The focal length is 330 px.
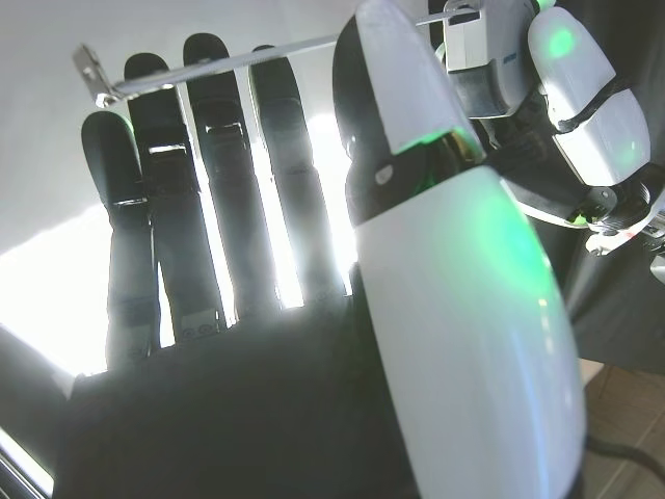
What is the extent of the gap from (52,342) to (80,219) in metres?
0.123

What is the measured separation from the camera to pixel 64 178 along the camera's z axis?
249 mm

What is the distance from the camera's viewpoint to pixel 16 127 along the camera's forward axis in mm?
222

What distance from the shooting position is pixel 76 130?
241mm

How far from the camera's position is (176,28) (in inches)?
9.78

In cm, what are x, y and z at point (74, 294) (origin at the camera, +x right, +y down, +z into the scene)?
(-23.4, 2.4, 28.8)

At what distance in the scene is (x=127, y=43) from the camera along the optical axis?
0.236m

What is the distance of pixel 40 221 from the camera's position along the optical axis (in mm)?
253

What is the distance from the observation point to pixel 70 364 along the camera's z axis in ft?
1.014

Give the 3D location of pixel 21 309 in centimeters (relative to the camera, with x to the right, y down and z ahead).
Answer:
(-27.0, 3.6, 27.0)

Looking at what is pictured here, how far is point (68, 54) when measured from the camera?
22.0cm

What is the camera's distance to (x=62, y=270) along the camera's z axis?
275 millimetres

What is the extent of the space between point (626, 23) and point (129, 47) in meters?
0.566

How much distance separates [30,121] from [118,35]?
0.089 m

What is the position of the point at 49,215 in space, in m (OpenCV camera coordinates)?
(-0.229, -0.042, 0.254)
